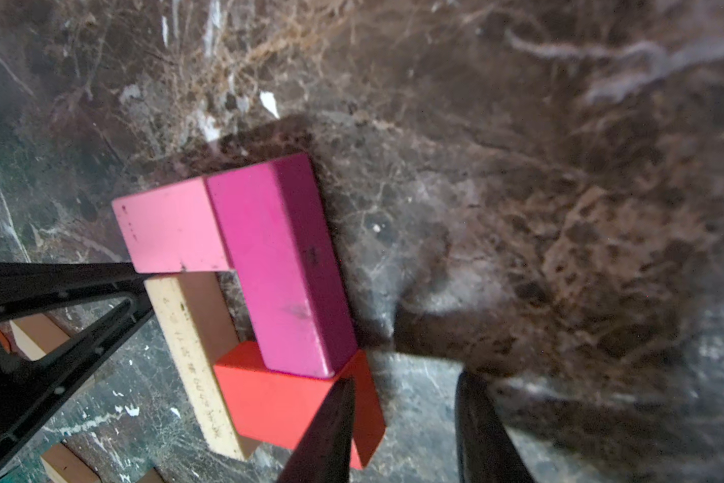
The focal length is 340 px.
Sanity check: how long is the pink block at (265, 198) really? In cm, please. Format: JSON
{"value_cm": 5.9}
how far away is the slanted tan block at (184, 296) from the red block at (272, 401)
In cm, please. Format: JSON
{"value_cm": 5.0}
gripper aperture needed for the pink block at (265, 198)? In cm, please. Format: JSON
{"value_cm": 3.0}
